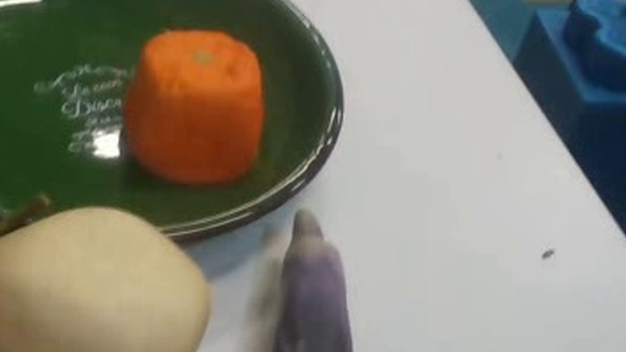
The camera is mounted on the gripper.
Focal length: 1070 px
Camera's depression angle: 41°
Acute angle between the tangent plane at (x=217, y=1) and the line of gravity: 46°
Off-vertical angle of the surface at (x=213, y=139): 7°
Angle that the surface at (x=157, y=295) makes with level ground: 17°
